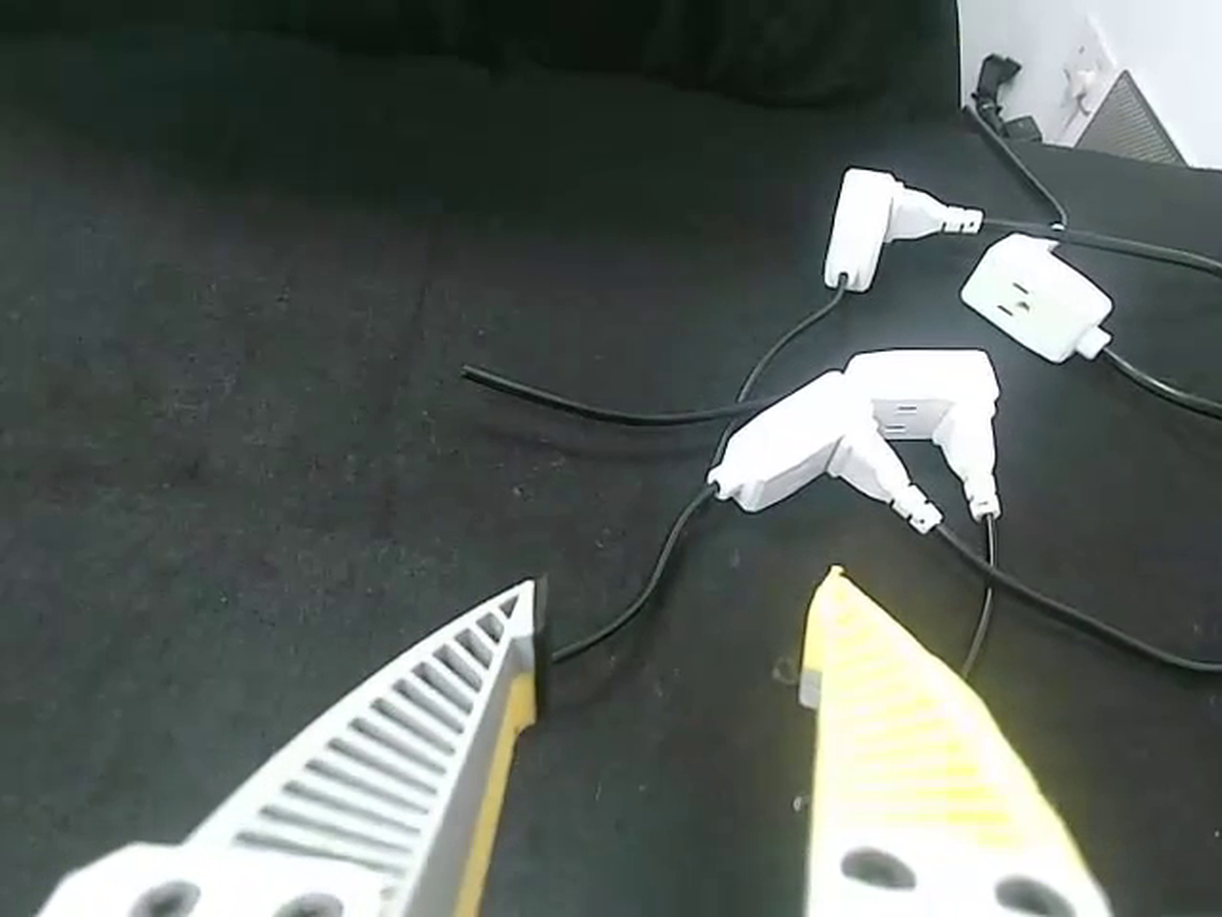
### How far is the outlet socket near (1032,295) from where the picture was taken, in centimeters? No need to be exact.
Estimated at 34cm.

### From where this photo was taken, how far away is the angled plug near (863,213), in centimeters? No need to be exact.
Roughly 34cm.

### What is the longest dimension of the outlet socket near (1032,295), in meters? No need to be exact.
Probably 0.06m.

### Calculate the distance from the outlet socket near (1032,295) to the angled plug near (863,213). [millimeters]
It comes to 71mm.

